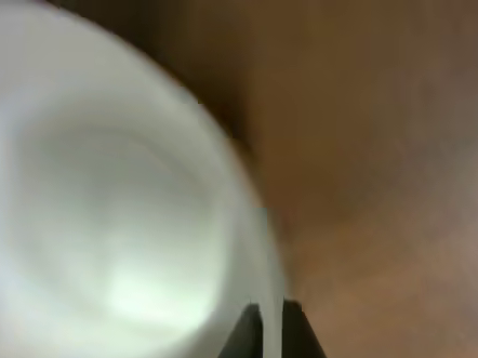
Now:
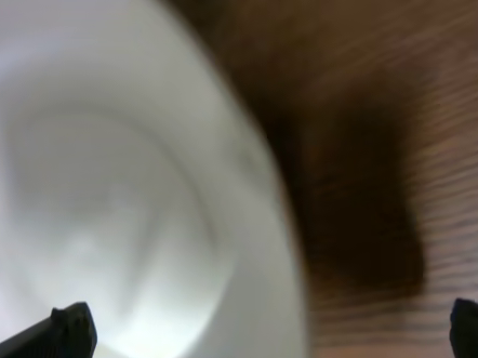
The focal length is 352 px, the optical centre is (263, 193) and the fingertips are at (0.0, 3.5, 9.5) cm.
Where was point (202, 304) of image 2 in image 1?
[205, 261]
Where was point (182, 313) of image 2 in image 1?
[190, 274]
